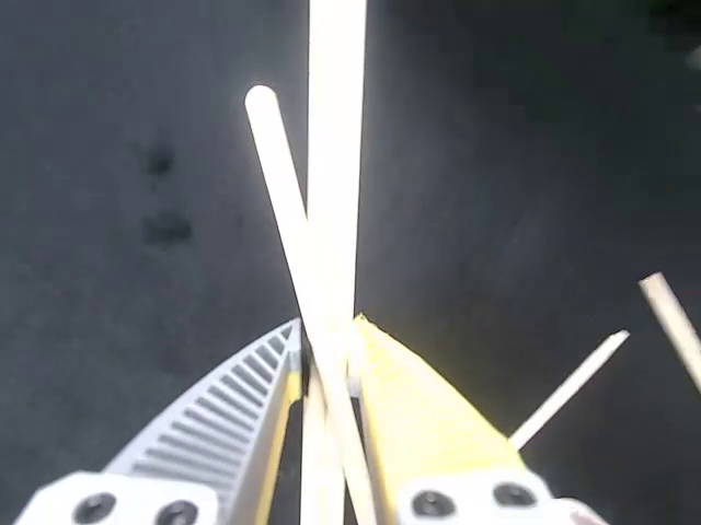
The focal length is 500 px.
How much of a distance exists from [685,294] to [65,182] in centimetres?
31.7

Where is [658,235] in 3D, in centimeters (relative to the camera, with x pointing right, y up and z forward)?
(16.8, 1.1, 26.3)

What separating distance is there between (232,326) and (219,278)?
0.02m

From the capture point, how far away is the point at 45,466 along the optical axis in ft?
0.74

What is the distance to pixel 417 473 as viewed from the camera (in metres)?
0.08

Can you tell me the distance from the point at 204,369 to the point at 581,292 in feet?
0.63

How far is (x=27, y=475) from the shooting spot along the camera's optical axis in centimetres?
22.6

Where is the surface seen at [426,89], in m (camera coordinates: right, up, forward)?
(0.045, 0.086, 0.258)

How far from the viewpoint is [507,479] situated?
3.04 inches

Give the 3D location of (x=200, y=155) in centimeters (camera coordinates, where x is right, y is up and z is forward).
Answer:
(-6.8, 4.9, 24.4)

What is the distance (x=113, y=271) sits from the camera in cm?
23.6

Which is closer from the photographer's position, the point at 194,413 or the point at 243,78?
the point at 194,413

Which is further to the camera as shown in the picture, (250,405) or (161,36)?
(161,36)

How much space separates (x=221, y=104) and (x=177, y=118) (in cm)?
2.2

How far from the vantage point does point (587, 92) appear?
266mm

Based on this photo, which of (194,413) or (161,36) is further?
(161,36)

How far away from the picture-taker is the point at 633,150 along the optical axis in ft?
0.87

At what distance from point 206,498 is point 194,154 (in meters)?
0.20

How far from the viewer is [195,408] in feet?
0.32

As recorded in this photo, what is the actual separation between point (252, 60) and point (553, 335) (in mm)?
206

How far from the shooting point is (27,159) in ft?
0.78
